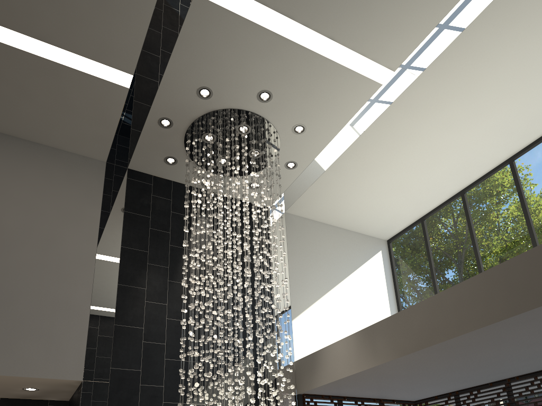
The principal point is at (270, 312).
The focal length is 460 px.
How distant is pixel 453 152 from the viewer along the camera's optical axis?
21.6 ft

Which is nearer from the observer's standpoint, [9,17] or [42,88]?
[9,17]

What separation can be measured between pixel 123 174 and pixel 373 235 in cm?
462

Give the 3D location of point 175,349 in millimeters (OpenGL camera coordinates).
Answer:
(-1248, -489, -5997)

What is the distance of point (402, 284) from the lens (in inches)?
330

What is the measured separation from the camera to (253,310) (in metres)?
6.80

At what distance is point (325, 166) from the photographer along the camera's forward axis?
673 centimetres

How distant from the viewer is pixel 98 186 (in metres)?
6.26

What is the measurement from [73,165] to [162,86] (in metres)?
1.78

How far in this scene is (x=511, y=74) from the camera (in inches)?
210

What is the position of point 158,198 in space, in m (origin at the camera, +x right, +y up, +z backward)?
(-1.64, 1.67, -6.66)

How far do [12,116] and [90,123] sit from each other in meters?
0.90

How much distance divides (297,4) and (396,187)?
3471mm

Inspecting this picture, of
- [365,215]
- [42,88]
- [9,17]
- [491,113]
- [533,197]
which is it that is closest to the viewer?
[9,17]

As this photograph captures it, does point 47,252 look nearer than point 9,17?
No

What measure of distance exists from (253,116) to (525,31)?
3101 millimetres

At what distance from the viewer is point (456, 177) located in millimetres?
7124

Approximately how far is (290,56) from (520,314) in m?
3.59

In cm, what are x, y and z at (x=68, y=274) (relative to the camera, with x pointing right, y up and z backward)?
(-251, 47, -564)

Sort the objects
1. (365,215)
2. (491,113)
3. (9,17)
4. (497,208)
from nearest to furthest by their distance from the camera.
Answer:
(9,17) → (491,113) → (497,208) → (365,215)

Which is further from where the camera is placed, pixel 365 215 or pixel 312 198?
pixel 365 215

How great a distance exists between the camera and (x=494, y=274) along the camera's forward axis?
4.07 m

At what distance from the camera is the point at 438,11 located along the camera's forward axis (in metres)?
4.60
